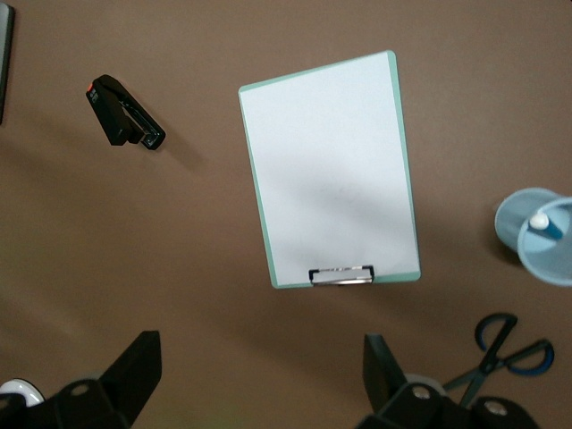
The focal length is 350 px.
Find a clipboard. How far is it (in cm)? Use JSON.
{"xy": [324, 130], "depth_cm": 48.2}
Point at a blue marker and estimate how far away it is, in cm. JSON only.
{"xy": [541, 223], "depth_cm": 32.5}
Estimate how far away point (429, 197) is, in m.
0.460
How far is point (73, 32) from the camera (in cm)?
57.1
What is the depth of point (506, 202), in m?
0.430
